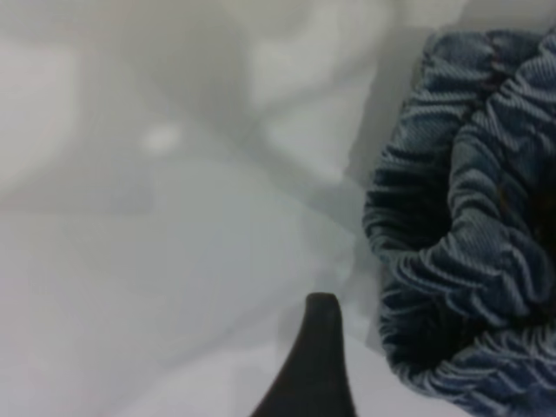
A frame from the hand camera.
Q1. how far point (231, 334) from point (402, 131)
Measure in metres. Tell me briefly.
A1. The distance is about 0.090 m.

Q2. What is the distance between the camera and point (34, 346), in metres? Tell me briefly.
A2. Around 0.166 m.

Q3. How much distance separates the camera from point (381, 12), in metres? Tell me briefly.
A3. 0.171 m.

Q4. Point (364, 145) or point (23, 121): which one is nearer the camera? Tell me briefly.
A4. Point (23, 121), I think.

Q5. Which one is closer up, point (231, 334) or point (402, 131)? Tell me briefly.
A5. The nearer one is point (402, 131).

